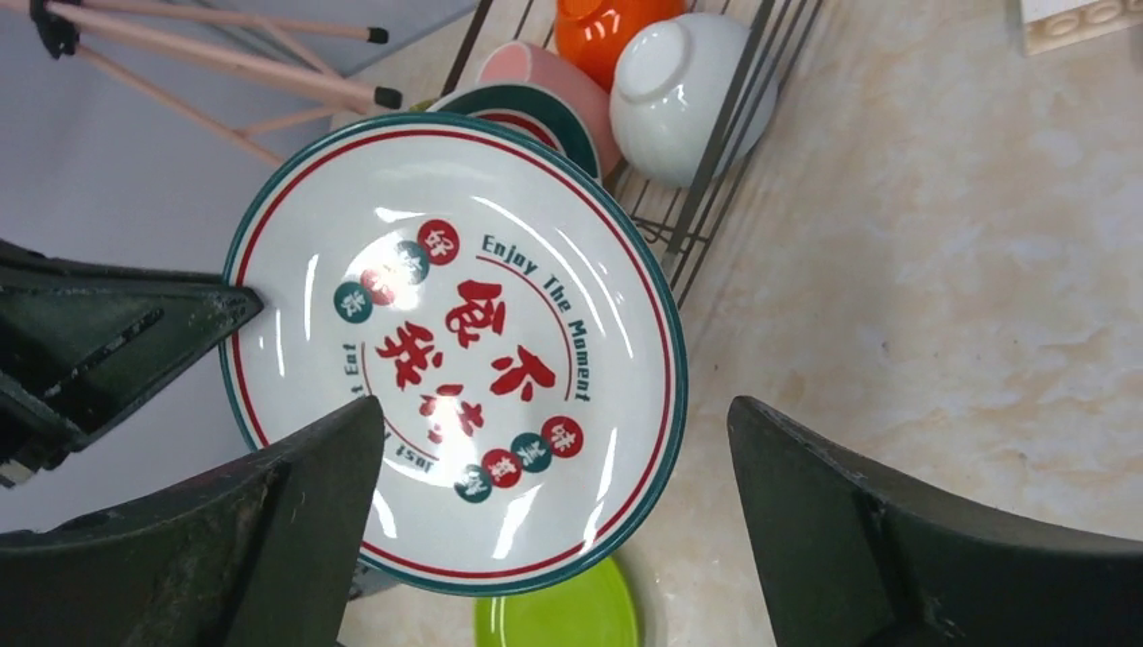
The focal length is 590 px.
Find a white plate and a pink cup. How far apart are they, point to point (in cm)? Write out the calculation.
White plate: pixel (430, 239), depth ~ 23.4 cm
Pink cup: pixel (518, 64), depth ~ 39.4 cm
Difference across the image ~ 14.5 cm
Depth difference = 39.4 - 23.4 = 16.0 cm
Straight-line distance = sqrt(difference across the image**2 + depth difference**2) = sqrt(14.5**2 + 16.0**2) = 21.6 cm
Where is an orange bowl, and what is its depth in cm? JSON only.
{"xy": [581, 39], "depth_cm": 44.1}
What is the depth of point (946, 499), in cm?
8.4
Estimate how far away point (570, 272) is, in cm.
22.3
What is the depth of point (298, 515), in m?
0.099
